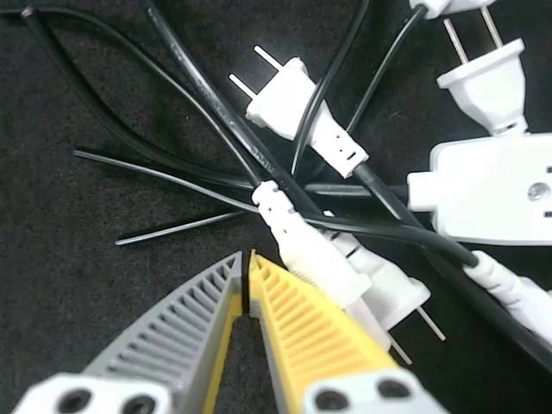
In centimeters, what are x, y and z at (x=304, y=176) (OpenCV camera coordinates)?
(1.3, -0.9, 13.1)

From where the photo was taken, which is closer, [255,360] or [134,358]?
[134,358]

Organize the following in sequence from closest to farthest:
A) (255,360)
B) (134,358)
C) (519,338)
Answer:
(134,358) < (519,338) < (255,360)

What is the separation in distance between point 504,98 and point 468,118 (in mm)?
13

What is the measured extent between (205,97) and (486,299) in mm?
101

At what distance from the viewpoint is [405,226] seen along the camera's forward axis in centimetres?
10.9

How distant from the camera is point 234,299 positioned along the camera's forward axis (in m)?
0.11

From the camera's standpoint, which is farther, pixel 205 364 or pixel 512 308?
pixel 512 308

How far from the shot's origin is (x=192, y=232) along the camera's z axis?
0.14 meters

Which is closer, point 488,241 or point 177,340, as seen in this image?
point 177,340

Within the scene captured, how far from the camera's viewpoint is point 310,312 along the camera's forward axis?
0.318 feet

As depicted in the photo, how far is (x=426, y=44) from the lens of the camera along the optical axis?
132mm

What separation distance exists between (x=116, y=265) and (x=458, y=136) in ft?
0.41

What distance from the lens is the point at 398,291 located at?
0.368 ft

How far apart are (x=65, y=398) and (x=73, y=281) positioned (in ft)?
0.25

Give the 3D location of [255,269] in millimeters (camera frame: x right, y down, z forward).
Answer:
(-3, 20, 117)

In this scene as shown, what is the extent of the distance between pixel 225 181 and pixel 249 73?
0.129 feet

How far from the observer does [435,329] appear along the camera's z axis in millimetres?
126

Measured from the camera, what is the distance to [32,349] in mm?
138

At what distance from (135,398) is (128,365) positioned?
0.56 inches

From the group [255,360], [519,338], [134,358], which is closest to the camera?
[134,358]

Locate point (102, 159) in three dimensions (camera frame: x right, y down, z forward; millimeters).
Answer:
(-58, -15, 139)

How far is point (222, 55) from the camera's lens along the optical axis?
0.14 meters
